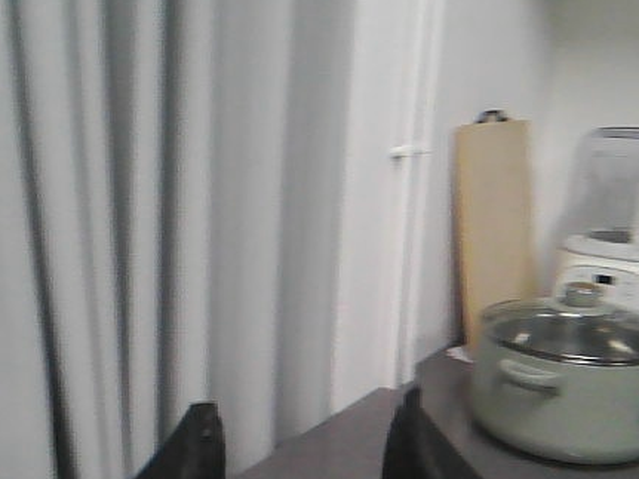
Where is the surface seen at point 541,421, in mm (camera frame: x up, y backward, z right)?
(-209, -845, 255)

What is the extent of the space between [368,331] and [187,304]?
13.89 inches

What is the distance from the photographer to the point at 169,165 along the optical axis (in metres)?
0.715

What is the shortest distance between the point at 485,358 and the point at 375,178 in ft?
0.894

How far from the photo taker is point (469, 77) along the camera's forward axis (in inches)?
45.18

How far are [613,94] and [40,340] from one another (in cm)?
116.2

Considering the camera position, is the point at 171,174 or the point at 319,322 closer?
the point at 171,174

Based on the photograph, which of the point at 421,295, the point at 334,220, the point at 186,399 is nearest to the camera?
the point at 186,399

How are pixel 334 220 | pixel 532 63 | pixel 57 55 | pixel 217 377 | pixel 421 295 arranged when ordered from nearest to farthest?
pixel 57 55 < pixel 217 377 < pixel 334 220 < pixel 421 295 < pixel 532 63

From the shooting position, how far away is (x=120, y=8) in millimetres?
641

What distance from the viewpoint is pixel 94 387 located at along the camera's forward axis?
658 millimetres

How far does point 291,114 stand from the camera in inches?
32.83

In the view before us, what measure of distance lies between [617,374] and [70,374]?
0.577 metres

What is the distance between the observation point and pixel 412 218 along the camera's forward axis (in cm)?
105.1

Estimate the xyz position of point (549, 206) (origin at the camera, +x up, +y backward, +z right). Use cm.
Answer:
(6.6, -149.5, 46.5)

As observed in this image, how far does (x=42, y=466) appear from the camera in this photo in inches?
25.45

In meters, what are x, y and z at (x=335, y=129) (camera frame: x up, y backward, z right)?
(0.133, -0.889, 0.020)

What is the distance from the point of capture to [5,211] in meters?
0.576

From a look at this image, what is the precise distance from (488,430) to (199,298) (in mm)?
410

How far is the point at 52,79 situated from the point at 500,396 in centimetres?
61.0

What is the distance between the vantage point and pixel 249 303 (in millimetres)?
818

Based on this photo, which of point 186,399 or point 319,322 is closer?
point 186,399

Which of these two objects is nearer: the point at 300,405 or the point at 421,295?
the point at 300,405
